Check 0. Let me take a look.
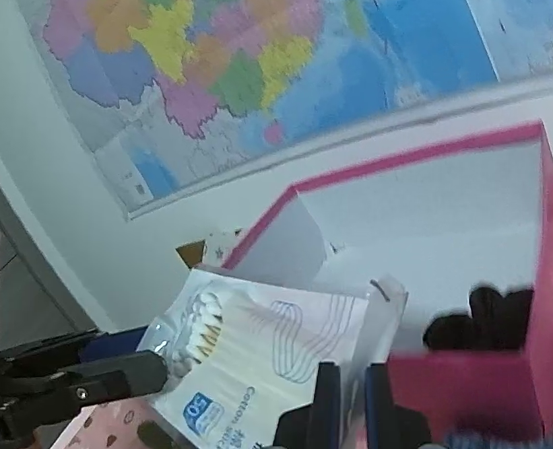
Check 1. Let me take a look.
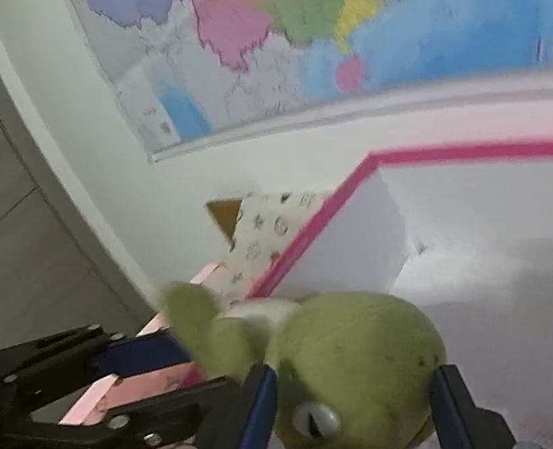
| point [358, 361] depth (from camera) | 10.9 centimetres. |
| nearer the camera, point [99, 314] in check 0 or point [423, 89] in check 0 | Point [423, 89] in check 0. |
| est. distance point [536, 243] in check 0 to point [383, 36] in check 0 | 24.3 centimetres. |
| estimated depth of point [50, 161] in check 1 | 127.7 centimetres. |
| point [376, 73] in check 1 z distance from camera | 31.3 centimetres. |
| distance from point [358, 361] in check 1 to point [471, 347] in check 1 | 18.1 centimetres. |
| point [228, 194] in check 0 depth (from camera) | 63.4 centimetres. |
